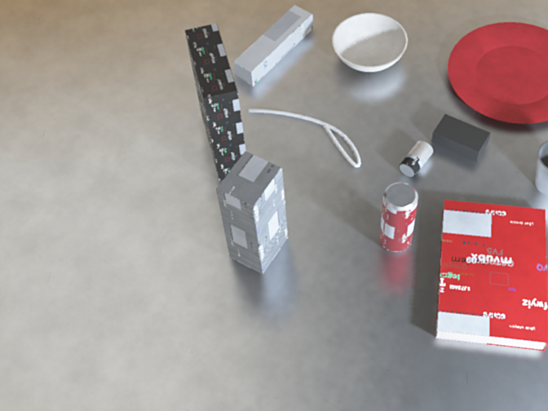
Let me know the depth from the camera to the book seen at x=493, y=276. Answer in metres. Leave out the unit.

1.4

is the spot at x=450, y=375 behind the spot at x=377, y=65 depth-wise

no

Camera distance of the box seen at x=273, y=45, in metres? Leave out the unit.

1.6

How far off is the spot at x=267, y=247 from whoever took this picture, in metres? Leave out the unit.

1.4

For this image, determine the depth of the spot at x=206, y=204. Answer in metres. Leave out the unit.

1.5

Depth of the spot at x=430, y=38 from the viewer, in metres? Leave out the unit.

1.7

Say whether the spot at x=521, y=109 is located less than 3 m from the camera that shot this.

yes

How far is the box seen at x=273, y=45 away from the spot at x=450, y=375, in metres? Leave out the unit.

0.7

